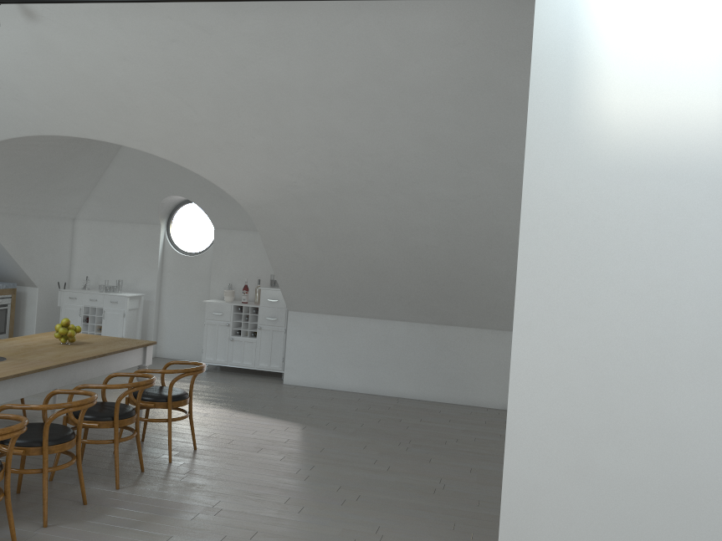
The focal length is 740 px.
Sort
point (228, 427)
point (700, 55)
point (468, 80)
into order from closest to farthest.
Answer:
point (700, 55), point (468, 80), point (228, 427)

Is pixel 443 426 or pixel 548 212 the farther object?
pixel 443 426

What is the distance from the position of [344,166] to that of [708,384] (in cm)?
407

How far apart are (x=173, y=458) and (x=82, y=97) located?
3.35 metres

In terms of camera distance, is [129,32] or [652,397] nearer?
[652,397]

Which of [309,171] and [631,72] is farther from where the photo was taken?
[309,171]

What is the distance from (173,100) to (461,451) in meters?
4.05

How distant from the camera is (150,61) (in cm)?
617

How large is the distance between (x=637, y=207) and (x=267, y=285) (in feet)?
23.0

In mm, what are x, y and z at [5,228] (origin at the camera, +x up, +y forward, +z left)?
(525, 9202, 4467)

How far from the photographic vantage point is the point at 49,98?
6.77m

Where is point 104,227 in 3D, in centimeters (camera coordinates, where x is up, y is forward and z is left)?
(62, 1052, 368)

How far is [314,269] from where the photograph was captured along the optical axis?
8336mm

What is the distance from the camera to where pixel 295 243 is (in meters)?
7.99

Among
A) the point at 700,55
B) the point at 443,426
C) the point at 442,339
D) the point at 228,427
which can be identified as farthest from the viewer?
the point at 442,339

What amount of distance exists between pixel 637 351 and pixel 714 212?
0.73 metres

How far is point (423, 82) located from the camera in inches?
230

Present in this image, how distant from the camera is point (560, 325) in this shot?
3587mm

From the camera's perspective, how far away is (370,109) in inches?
243

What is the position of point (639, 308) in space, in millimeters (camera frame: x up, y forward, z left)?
(-179, 3510, -1302)

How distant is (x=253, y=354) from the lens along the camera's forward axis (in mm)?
9528

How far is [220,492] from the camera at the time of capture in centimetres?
518

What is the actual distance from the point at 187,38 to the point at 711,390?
15.0 ft
